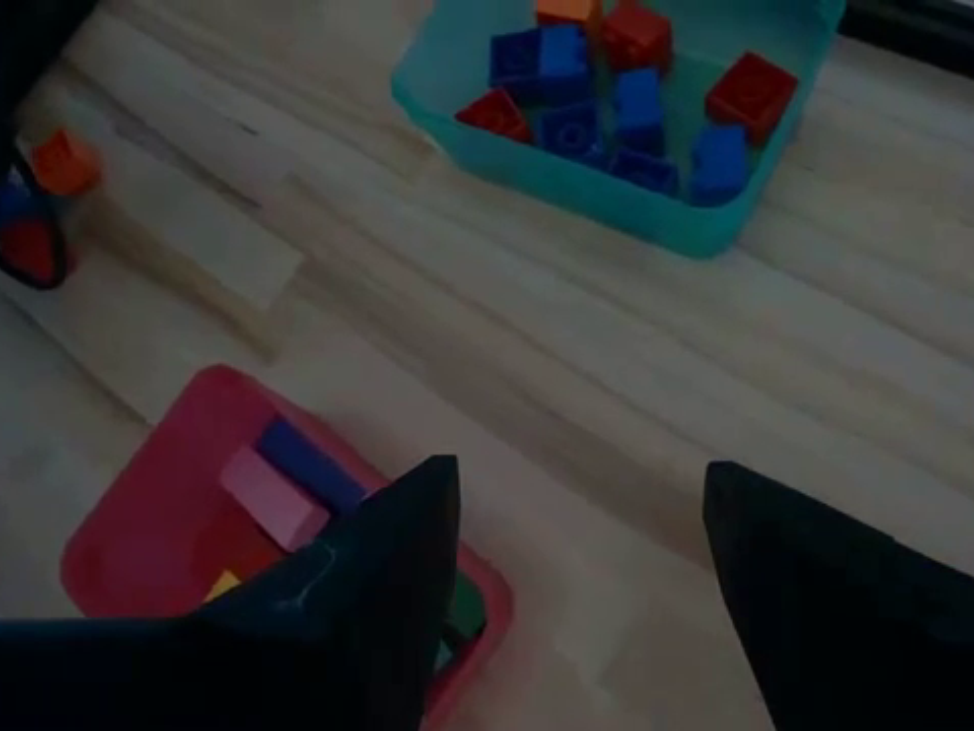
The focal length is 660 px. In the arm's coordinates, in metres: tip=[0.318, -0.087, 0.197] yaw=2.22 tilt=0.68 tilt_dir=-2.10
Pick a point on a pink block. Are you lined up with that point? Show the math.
Pink block: at (289, 516)
Spot straight below the gripper: (683, 524)
Offset right in the image ≈ -0.182 m
Offset up in the image ≈ 0.002 m
Image right, in the arm's axes = (cos(yaw), sin(yaw)) = (cos(2.22), sin(2.22)) = (-0.605, 0.797)
Image up, in the arm's axes = (-sin(yaw), cos(yaw)) = (-0.797, -0.605)
Move = offset right × image right + offset up × image up = -0.182 × (-0.605, 0.797) + 0.002 × (-0.797, -0.605) = (0.109, -0.146) m
Goal = tip + move = (0.318, -0.087) + (0.109, -0.146) = (0.427, -0.233) m
Distance to move = √(0.109² + (-0.146)²) = 0.182 m
Lined up (within 0.02 m)? 0.182 ≥ 0.02, so no
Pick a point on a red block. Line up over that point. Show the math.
Red block: at (749, 98)
Spot straight below the gripper: (683, 524)
Offset right in the image ≈ 0.044 m
Offset up in the image ≈ 0.202 m
Image right, in the arm's axes = (cos(yaw), sin(yaw)) = (cos(2.22), sin(2.22)) = (-0.605, 0.797)
Image up, in the arm's axes = (-sin(yaw), cos(yaw)) = (-0.797, -0.605)
Move = offset right × image right + offset up × image up = 0.044 × (-0.605, 0.797) + 0.202 × (-0.797, -0.605) = (-0.188, -0.087) m
Goal = tip + move = (0.318, -0.087) + (-0.188, -0.087) = (0.130, -0.174) m
Distance to move = √((-0.188)² + (-0.087)²) = 0.207 m
Lined up before the move (within 0.02 m)? 0.207 ≥ 0.02, so no
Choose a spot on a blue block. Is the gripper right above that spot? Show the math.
Blue block: at (285, 447)
Spot straight below the gripper: (683, 524)
Offset right in the image ≈ -0.197 m
Offset up in the image ≈ 0.038 m
Image right, in the arm's axes = (cos(yaw), sin(yaw)) = (cos(2.22), sin(2.22)) = (-0.605, 0.797)
Image up, in the arm's axes = (-sin(yaw), cos(yaw)) = (-0.797, -0.605)
Move = offset right × image right + offset up × image up = -0.197 × (-0.605, 0.797) + 0.038 × (-0.797, -0.605) = (0.089, -0.180) m
Goal = tip + move = (0.318, -0.087) + (0.089, -0.180) = (0.407, -0.267) m
Distance to move = √(0.089² + (-0.180)²) = 0.201 m
Lined up (within 0.02 m)? 0.201 ≥ 0.02, so no
